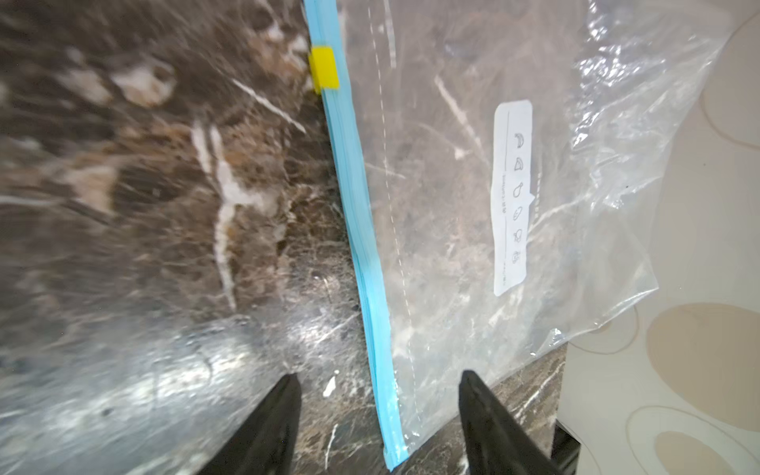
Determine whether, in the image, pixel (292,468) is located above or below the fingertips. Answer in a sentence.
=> In the image, pixel (292,468) is below the fingertips.
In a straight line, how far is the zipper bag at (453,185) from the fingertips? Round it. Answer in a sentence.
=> The gap between the jaw tips and the zipper bag at (453,185) is about 11 centimetres.
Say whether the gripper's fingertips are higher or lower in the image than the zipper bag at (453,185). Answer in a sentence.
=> The gripper's fingertips are lower in the image.
